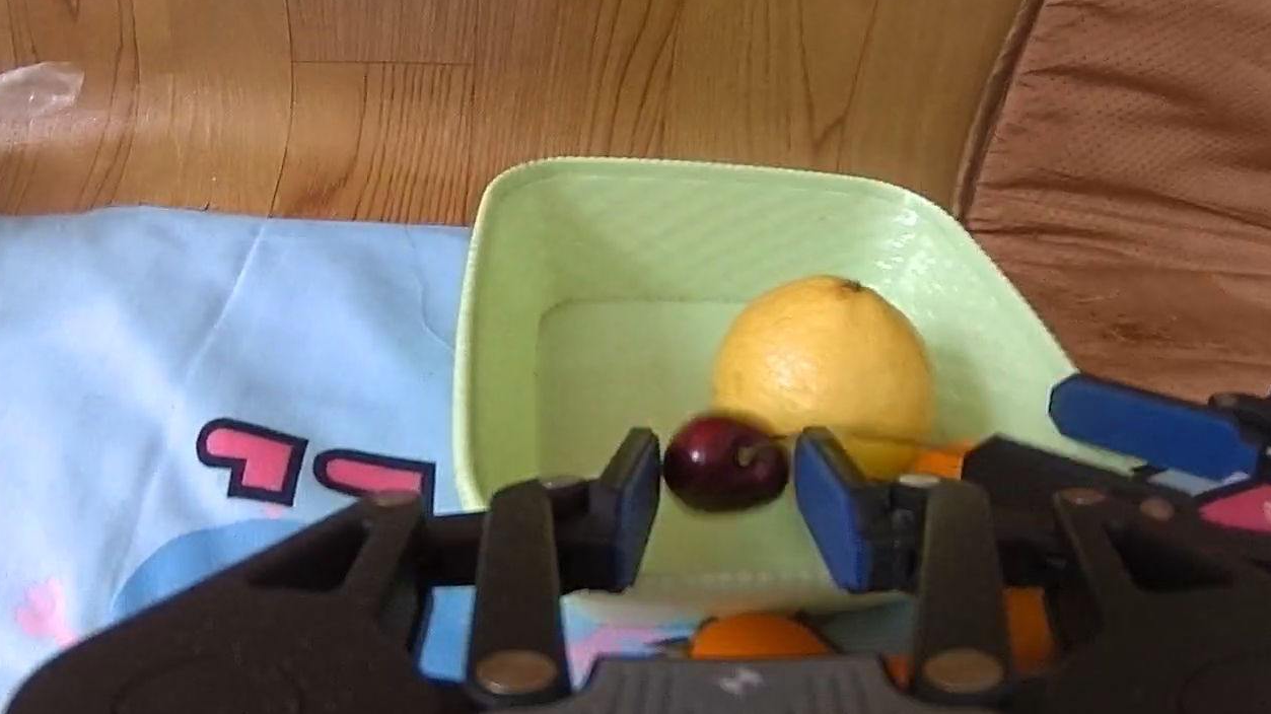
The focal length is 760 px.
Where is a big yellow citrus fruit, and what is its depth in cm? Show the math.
Pixel: (827, 364)
Edge pixels: (734, 322), (933, 408)
Apparent span = sqrt((933 - 734)**2 + (408 - 322)**2) = 217 px
Physical span ~ 6.0 cm
Distance = focal length * physical span / apparent span = 760 * 6.0 / 217 = 21.0 cm
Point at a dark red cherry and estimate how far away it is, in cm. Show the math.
Pixel: (725, 468)
Edge pixels: (725, 416), (725, 512)
Apparent span = 512 - 416 = 96 px
Physical span ~ 2.0 cm
Distance = focal length * physical span / apparent span = 760 * 2.0 / 96 = 15.8 cm
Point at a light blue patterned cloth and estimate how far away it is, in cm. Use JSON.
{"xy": [162, 344], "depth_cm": 20.5}
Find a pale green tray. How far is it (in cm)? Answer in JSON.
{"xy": [517, 222], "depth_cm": 24.4}
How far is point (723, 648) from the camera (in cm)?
15.4
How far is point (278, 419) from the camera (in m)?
0.198
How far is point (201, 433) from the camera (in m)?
0.184
